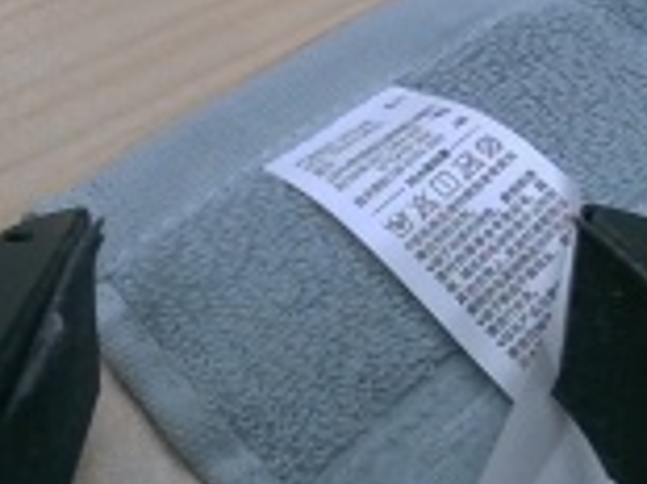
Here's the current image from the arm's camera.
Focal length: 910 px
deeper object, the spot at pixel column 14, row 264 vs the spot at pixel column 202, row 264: The spot at pixel column 202, row 264
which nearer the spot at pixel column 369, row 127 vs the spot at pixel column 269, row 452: The spot at pixel column 269, row 452
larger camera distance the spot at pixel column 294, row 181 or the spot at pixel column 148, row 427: The spot at pixel column 294, row 181
